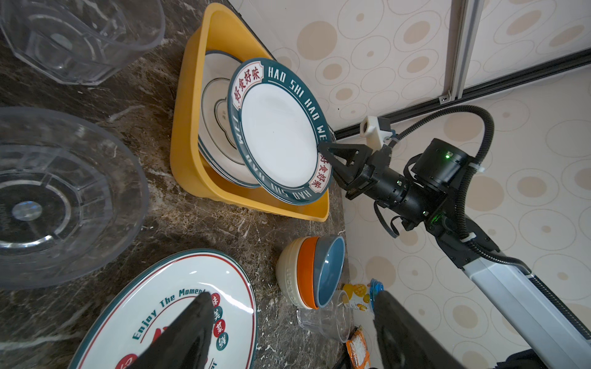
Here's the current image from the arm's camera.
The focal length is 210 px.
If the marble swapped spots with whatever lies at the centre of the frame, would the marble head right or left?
right
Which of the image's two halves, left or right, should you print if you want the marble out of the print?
right
